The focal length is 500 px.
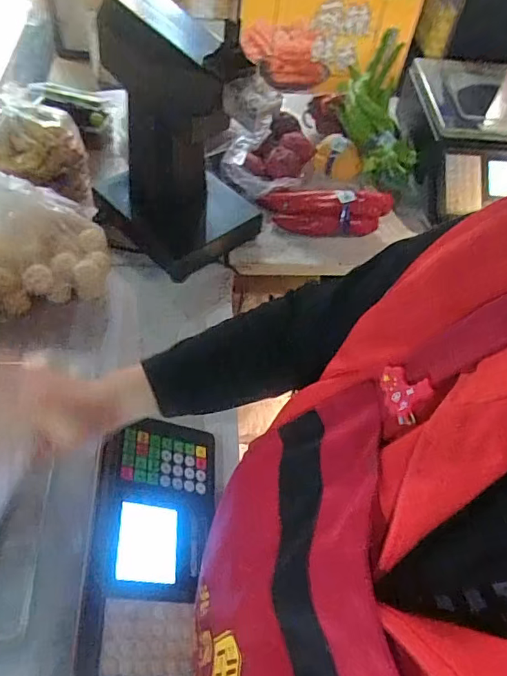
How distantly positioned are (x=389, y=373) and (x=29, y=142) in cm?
90.0

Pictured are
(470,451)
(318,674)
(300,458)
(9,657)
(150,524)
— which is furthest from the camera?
(150,524)

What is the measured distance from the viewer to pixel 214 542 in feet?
1.24

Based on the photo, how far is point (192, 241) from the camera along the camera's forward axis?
3.204 ft

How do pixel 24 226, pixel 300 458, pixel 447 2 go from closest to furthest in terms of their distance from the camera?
1. pixel 300 458
2. pixel 24 226
3. pixel 447 2

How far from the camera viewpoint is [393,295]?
0.30m

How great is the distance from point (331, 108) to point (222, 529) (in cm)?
102.1

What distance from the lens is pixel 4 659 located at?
427 millimetres

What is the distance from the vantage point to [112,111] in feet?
3.63

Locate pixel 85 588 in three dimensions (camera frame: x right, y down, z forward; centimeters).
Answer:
(-16.8, 25.0, 48.6)

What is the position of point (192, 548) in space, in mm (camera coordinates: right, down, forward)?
(-72, 251, 584)

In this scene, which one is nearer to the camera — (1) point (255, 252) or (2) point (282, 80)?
(1) point (255, 252)

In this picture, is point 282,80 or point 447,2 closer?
point 447,2

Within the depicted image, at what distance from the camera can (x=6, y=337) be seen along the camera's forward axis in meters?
0.83

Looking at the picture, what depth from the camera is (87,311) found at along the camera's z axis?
0.85 m

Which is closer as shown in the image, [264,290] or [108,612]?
[108,612]

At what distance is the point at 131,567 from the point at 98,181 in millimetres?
771

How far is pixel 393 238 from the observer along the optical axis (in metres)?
1.03

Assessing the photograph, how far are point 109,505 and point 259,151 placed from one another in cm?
77.1

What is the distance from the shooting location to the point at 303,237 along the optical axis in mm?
987

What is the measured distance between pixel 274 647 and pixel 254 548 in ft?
0.19

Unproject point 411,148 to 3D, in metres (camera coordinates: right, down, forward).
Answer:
(0.325, -0.389, 1.062)

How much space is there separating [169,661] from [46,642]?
0.433 feet
